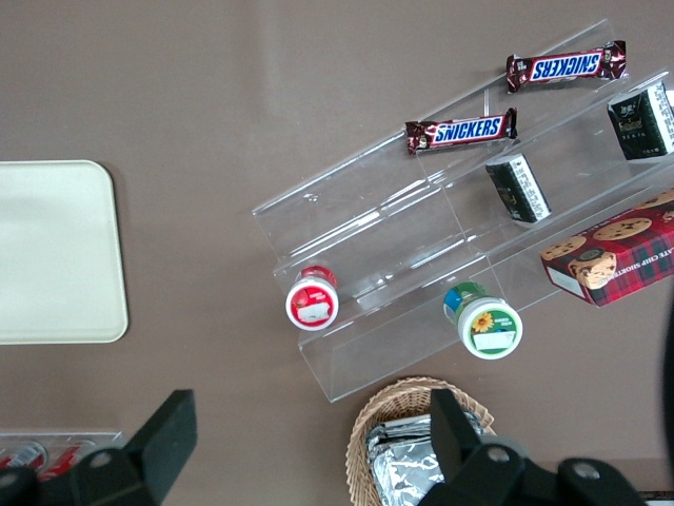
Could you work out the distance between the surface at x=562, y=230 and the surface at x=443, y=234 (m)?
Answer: 0.154m.
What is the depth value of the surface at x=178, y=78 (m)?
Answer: 0.550m.
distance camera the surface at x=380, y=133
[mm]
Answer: 559mm.
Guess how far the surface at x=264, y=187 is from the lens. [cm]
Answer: 57.2cm.
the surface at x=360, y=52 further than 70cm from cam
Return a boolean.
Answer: False
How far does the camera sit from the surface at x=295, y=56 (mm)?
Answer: 546mm.
